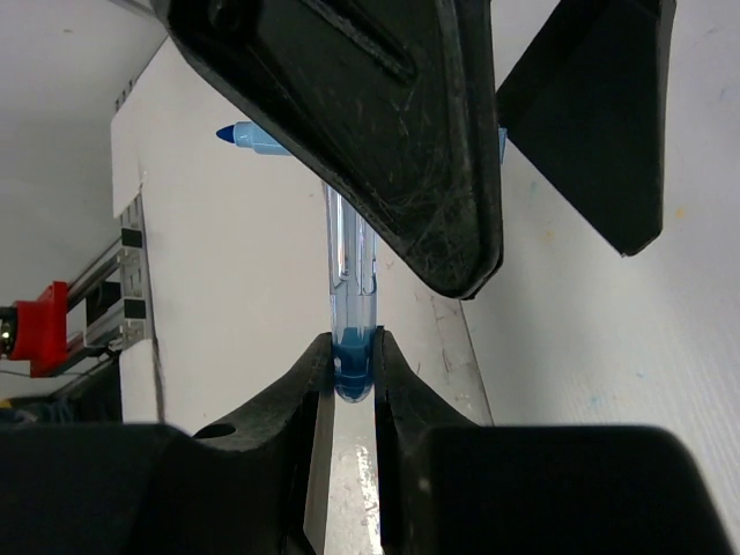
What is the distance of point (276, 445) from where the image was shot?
0.061 m

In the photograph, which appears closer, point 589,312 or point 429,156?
point 429,156

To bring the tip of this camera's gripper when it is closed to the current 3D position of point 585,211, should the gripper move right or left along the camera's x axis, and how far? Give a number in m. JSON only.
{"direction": "right", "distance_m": 0.076}

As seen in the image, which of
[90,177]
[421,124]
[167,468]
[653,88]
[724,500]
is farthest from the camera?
[90,177]

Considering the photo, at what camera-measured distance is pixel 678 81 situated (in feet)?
0.803

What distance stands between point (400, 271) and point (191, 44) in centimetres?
27.7

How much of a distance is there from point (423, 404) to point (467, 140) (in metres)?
0.048

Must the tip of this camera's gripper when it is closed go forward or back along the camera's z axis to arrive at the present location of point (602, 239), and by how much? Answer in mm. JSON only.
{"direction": "forward", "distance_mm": 115}

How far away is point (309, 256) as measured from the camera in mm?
438

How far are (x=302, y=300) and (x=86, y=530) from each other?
1.352 feet

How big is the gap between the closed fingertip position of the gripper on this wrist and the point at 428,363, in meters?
0.197

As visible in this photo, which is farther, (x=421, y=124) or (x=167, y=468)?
(x=421, y=124)

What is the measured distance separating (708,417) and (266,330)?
371mm

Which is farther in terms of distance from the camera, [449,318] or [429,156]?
[449,318]

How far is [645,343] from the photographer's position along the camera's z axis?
246 mm

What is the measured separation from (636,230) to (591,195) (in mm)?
18

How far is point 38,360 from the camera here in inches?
30.00

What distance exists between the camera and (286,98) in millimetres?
91

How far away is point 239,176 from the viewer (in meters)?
0.527

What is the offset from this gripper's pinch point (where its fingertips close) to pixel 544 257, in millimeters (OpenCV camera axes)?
(113, -34, 137)

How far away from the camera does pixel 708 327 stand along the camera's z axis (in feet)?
0.748

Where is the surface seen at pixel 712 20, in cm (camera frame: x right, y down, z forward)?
(17.8, -13.6, 23.7)

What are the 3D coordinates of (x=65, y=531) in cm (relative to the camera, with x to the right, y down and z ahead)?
(-2.0, 1.7, 3.0)

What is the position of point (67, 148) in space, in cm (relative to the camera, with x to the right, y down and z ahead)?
(-61.2, -26.6, 90.8)

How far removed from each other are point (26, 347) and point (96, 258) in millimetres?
197

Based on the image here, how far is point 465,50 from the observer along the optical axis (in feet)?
0.222

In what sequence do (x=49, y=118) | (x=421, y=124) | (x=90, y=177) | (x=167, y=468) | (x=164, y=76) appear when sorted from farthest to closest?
1. (x=90, y=177)
2. (x=49, y=118)
3. (x=164, y=76)
4. (x=421, y=124)
5. (x=167, y=468)
